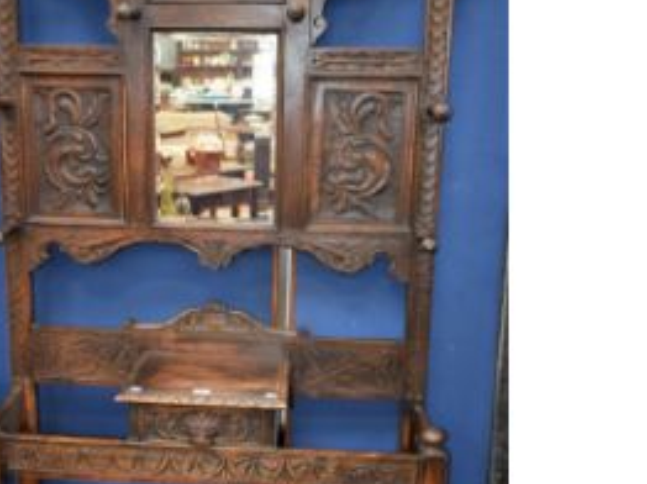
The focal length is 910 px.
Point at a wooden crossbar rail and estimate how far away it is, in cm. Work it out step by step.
Pixel: (213, 465)
Opposite edges: (1, 455), (416, 475)
Apparent span = √((416 − 1)² + (475 − 455)²) = 415 px
Physical span ≈ 100.4 cm
Distance from the camera = focal length × physical span / apparent span = 910 × 100.4 / 415 = 220.2 cm
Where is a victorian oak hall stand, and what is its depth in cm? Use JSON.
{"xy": [290, 183], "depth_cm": 228.4}
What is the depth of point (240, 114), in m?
2.303
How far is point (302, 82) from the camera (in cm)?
223.3
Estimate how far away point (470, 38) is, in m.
2.339
